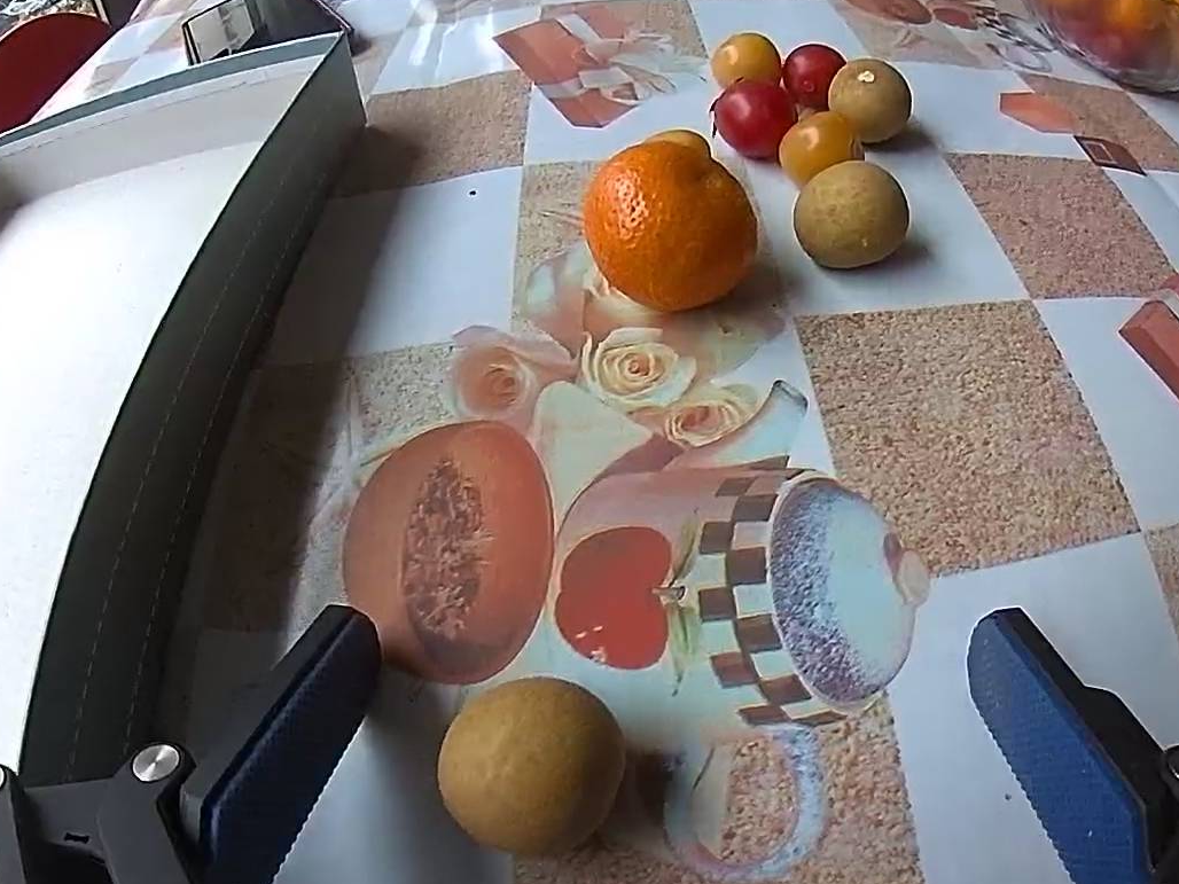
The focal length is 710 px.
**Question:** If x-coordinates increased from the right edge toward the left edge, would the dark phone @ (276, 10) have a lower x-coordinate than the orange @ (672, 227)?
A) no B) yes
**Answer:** A

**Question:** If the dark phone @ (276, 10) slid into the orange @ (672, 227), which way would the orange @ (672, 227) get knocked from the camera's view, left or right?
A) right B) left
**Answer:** A

